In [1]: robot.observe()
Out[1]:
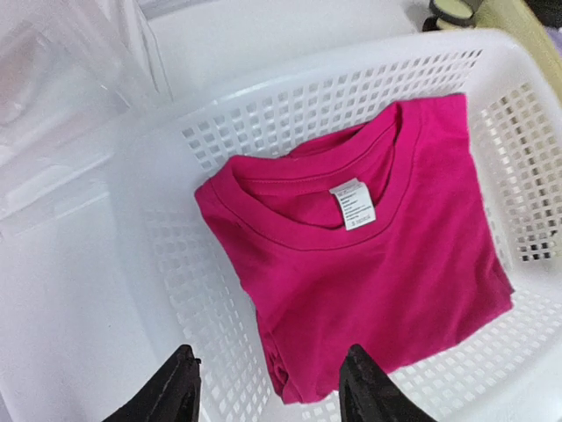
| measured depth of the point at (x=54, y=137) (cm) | 15.6 |
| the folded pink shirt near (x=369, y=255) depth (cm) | 22.2 |
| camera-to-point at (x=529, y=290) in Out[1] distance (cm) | 21.4 |
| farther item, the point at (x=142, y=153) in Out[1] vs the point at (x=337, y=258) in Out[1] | point at (x=337, y=258) in Out[1] |
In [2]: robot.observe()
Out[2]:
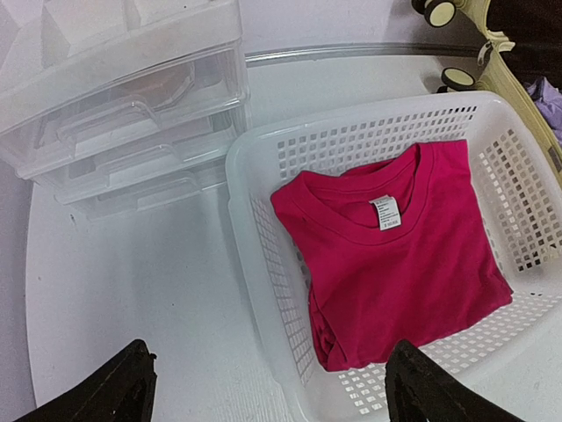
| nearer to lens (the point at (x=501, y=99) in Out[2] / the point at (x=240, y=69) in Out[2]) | point at (x=240, y=69) in Out[2] |
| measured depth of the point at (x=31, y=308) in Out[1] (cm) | 24.3 |
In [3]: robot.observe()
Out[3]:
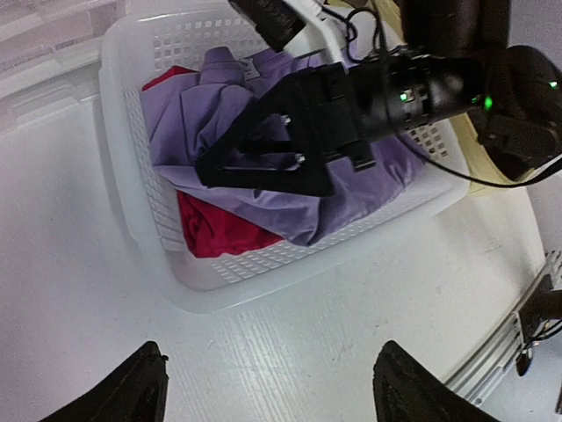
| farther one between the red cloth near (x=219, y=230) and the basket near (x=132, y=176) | red cloth |
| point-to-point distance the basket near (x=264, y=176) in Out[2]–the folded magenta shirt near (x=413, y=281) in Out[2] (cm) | 18.4 |
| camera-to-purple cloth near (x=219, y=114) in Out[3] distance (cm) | 25.1 |
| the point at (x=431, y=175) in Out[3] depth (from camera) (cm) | 32.6 |
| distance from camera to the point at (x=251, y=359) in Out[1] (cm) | 21.1 |
